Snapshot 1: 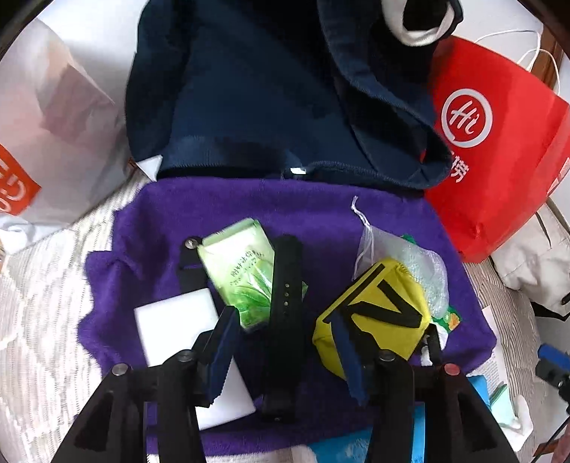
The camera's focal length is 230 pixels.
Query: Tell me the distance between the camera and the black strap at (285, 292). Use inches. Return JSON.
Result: {"result_in": 5.9}
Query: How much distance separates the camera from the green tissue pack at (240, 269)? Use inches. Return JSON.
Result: {"result_in": 6.1}
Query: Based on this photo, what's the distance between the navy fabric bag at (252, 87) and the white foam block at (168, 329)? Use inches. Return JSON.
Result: {"result_in": 9.6}
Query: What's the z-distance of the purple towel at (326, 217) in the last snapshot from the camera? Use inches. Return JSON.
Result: {"result_in": 9.3}
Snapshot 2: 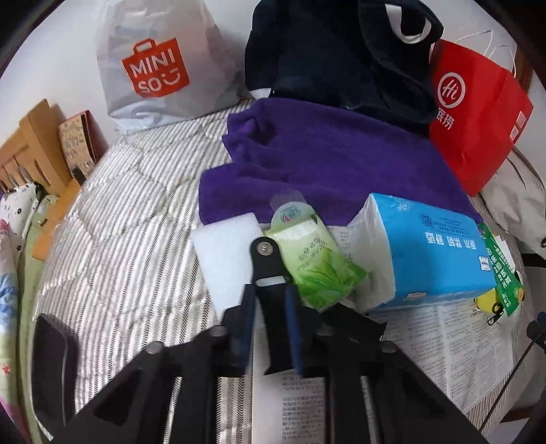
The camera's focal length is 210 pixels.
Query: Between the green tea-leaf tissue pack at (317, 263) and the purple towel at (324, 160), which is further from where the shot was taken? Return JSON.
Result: {"result": "purple towel"}
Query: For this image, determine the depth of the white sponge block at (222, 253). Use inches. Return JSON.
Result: {"result_in": 5.6}
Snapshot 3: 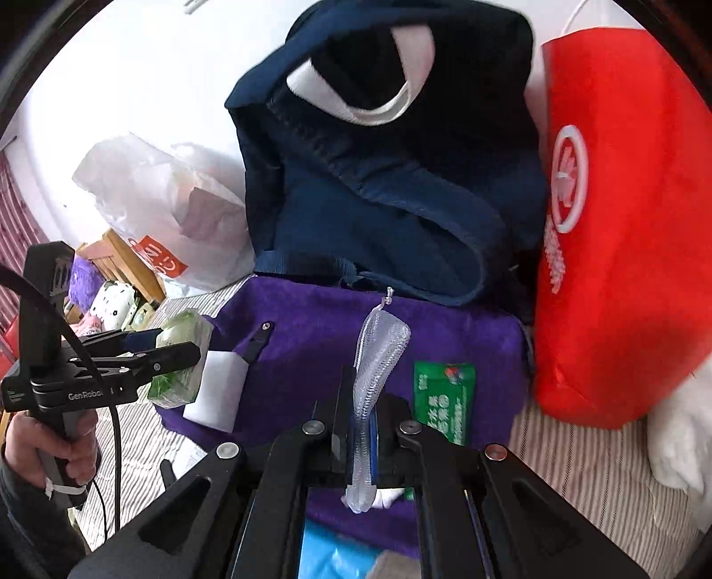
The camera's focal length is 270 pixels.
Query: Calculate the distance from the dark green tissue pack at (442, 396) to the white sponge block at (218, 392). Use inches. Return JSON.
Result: {"result_in": 8.3}
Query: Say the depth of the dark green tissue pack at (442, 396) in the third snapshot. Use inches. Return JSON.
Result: {"result_in": 8.6}
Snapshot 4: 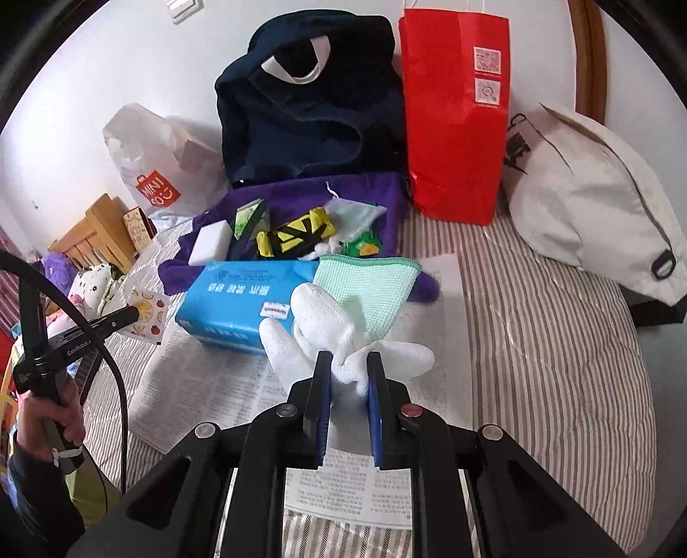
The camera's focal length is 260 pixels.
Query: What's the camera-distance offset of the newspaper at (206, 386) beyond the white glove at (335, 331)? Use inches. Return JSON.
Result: {"result_in": 4.4}
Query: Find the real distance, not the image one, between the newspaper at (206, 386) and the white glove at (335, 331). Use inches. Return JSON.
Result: {"result_in": 7.9}
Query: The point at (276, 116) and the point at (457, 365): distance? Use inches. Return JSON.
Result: {"result_in": 19.9}
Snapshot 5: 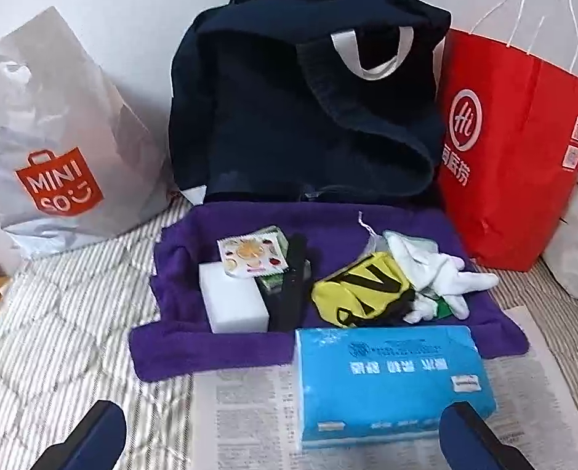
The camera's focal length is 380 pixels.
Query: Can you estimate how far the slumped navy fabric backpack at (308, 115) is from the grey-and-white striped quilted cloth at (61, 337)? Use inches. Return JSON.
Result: {"result_in": 16.4}
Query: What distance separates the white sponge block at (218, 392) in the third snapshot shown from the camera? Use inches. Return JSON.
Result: {"result_in": 9.2}
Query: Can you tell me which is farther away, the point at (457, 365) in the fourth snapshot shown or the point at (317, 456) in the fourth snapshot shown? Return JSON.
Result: {"result": "point at (457, 365) in the fourth snapshot shown"}
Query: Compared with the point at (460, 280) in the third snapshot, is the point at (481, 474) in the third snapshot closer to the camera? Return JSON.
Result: {"result": true}
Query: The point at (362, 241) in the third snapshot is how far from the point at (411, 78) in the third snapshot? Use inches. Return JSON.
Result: {"result_in": 7.9}
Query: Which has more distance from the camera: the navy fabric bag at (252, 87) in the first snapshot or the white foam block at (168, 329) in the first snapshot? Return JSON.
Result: {"result": "navy fabric bag"}
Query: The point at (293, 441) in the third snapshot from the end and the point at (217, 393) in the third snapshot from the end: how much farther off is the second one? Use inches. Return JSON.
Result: {"result_in": 6.4}
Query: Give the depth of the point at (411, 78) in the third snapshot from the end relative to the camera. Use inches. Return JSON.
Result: {"result_in": 5.1}
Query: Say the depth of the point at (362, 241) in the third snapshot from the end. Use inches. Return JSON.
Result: {"result_in": 12.3}
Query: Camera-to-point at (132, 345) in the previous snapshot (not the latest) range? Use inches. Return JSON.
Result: {"result_in": 12.1}
